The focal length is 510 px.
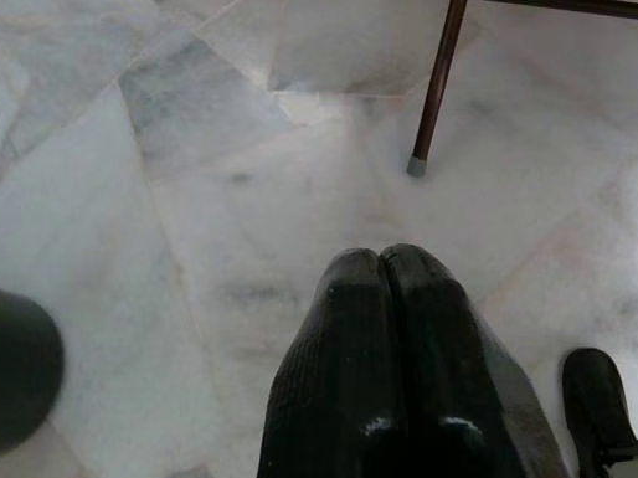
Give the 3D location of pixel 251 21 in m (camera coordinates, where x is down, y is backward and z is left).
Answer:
(-0.345, -0.800, 0.107)

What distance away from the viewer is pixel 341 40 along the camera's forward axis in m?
0.78

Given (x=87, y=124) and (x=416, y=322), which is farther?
(x=87, y=124)

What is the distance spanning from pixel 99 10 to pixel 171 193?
35.7cm

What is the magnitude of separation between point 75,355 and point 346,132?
1.613 feet

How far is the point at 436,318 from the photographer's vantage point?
0.07m

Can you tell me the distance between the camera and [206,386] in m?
0.68

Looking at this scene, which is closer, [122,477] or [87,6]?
[122,477]

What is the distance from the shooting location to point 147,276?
0.73m

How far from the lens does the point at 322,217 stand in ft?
2.33

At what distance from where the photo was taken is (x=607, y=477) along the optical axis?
0.55 meters

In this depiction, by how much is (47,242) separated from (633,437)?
81.1 centimetres

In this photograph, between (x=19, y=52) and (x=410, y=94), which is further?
(x=19, y=52)

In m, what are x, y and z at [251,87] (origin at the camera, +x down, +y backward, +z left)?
(-0.231, -0.773, 0.103)

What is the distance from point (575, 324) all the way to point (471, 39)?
1.444 feet

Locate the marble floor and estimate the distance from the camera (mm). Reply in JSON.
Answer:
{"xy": [190, 179], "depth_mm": 751}

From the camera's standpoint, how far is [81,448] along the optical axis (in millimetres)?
685

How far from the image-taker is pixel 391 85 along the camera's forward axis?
745 mm
